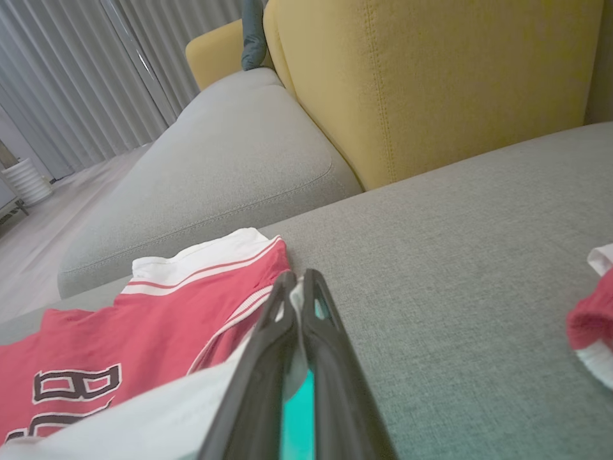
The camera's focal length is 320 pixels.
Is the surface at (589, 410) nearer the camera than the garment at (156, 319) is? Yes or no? yes
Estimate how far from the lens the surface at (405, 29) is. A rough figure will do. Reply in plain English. Around 354 mm.
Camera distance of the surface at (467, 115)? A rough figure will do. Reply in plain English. Roughly 402 mm from the viewpoint.
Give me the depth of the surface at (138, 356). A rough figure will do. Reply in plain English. 195 mm, roughly.
